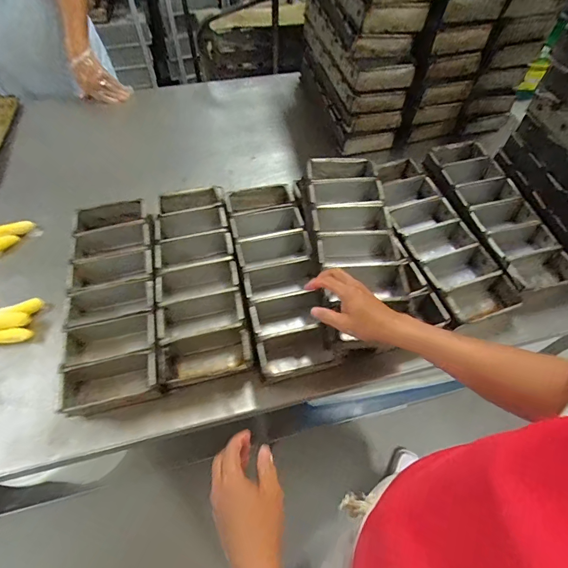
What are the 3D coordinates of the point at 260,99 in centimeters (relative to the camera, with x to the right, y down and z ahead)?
(-7.6, -59.6, 117.0)

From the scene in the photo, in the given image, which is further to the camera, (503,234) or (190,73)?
(190,73)

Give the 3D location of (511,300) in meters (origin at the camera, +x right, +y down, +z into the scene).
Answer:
(0.499, 0.037, 0.794)

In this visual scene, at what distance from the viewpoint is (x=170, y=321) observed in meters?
0.742

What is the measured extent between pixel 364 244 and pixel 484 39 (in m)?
0.638

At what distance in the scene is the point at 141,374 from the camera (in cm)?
68.0

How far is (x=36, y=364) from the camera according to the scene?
2.310 feet

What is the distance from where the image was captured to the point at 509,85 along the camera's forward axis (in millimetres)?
1035

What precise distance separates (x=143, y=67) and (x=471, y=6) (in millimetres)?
1786

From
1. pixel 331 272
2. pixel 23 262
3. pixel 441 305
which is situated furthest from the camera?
pixel 23 262

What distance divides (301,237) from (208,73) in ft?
3.603

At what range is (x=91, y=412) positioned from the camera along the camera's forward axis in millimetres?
645

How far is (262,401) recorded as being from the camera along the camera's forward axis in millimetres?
681

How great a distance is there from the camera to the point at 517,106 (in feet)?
3.545

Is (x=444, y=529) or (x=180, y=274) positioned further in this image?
(x=180, y=274)

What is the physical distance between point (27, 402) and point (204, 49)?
54.83 inches

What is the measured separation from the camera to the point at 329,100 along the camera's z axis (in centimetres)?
103.4

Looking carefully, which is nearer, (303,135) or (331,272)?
(331,272)

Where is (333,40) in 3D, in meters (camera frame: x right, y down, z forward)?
(0.125, -0.610, 0.910)

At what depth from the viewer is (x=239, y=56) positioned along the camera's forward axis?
1303mm

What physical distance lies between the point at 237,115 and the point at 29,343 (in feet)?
2.749

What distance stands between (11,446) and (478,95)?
1375 mm

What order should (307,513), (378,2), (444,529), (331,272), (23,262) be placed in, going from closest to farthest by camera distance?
(444,529)
(331,272)
(378,2)
(23,262)
(307,513)
